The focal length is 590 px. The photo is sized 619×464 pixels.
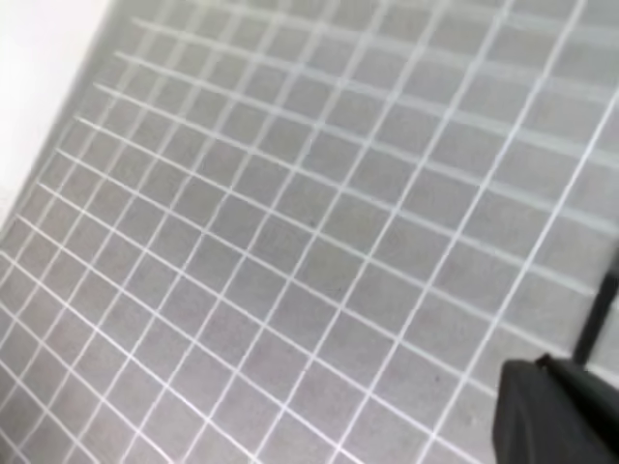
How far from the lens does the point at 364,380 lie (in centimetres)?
37.5

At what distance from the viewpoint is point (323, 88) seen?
0.456 meters

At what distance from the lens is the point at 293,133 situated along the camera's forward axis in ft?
1.491

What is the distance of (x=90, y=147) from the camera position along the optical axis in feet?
1.779

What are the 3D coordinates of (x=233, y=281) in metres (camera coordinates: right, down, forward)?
(-0.049, 0.024, 0.433)

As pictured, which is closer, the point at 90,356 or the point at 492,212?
the point at 492,212

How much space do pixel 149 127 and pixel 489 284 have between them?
32.2 centimetres

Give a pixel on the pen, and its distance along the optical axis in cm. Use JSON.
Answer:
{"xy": [600, 319], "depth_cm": 32.8}

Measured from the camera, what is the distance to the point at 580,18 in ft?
1.272

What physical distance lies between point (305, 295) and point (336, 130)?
12.7cm

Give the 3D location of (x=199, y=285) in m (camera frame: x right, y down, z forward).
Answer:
(-0.076, 0.027, 0.443)

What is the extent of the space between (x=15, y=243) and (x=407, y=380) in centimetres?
38.0

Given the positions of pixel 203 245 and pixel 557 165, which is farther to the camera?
pixel 203 245

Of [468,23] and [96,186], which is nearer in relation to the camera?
[468,23]

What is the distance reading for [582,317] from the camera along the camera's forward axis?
1.093ft

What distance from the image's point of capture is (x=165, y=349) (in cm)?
43.7

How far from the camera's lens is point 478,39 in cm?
41.4

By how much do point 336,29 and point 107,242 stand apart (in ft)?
0.836
